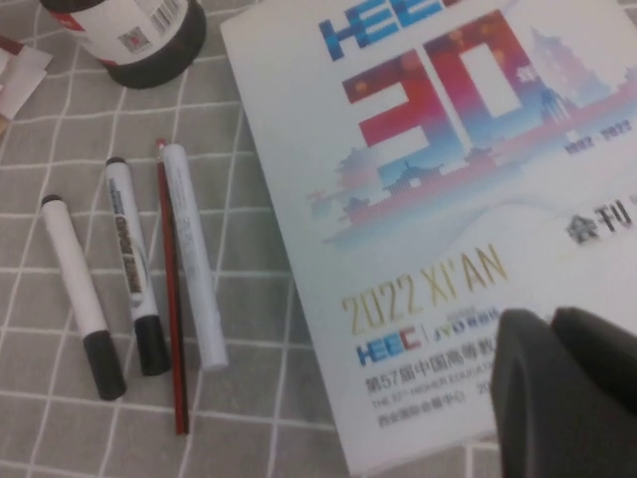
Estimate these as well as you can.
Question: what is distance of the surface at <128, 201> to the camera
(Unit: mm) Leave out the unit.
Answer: 383

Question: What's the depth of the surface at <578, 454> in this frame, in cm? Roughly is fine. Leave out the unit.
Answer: 6

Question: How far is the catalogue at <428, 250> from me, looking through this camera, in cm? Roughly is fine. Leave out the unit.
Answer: 30

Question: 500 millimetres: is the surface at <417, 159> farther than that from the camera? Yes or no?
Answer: no

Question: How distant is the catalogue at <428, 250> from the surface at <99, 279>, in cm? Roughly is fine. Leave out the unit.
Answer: 21

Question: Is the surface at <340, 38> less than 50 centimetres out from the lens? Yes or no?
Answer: yes

